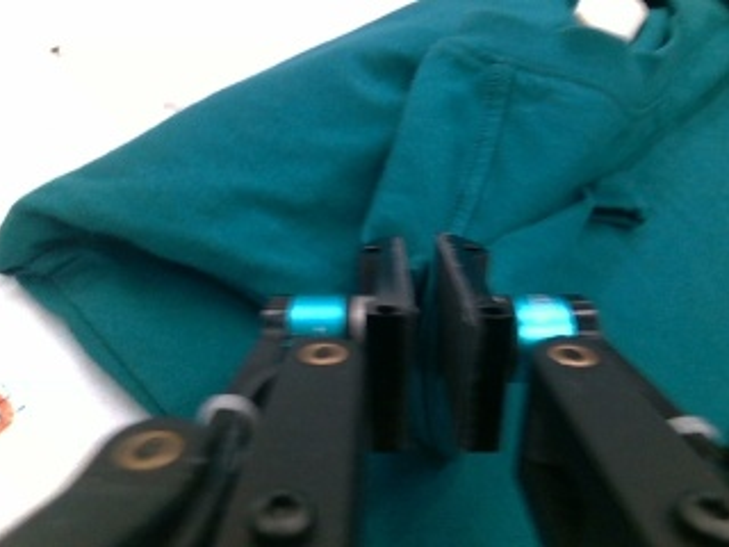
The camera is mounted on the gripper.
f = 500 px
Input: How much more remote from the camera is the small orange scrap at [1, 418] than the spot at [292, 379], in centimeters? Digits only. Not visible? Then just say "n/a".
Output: 4.0
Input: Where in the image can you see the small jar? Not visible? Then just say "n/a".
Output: n/a
